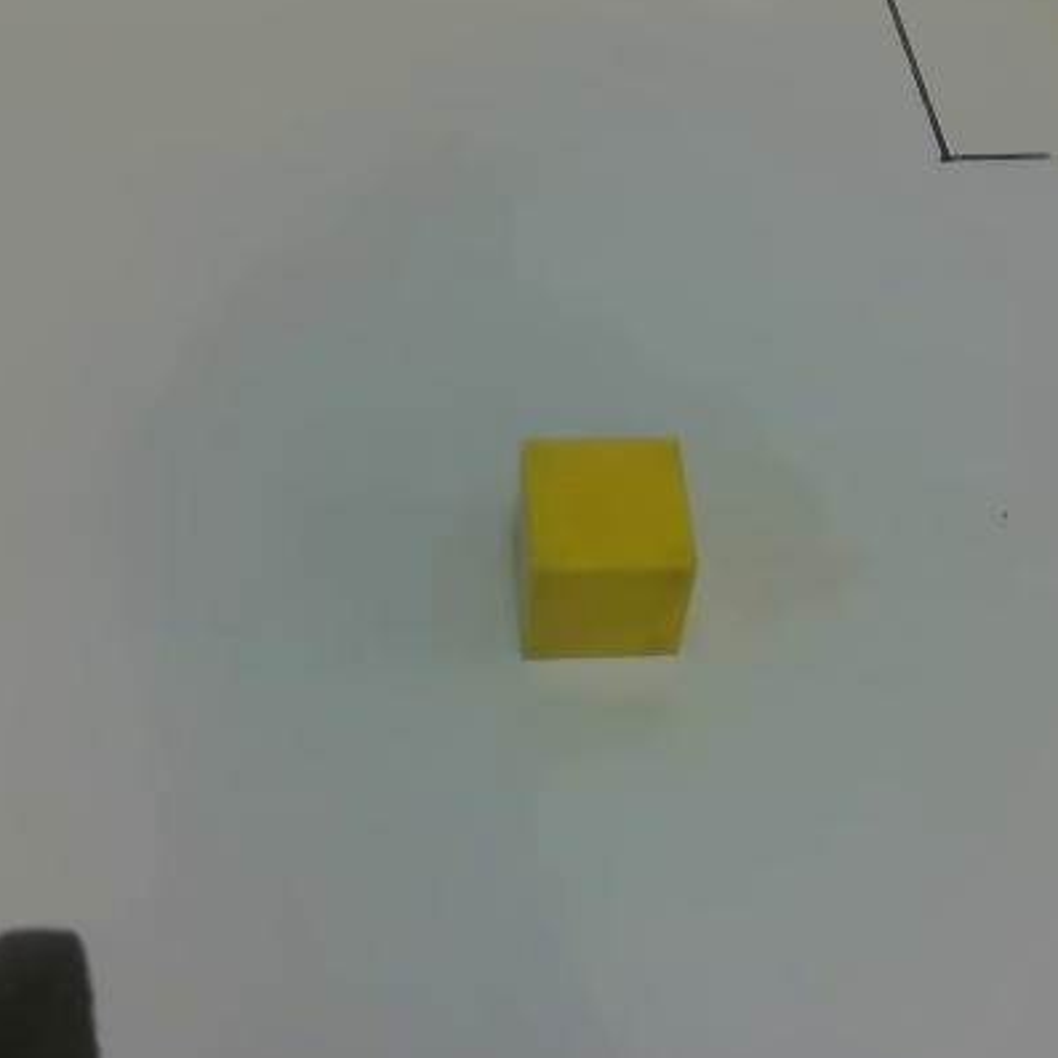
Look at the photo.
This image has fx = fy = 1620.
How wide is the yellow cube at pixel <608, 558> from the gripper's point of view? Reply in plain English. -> I'd put it at 4.1 centimeters.
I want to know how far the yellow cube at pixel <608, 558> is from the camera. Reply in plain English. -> The camera is 37.1 centimeters from the yellow cube at pixel <608, 558>.
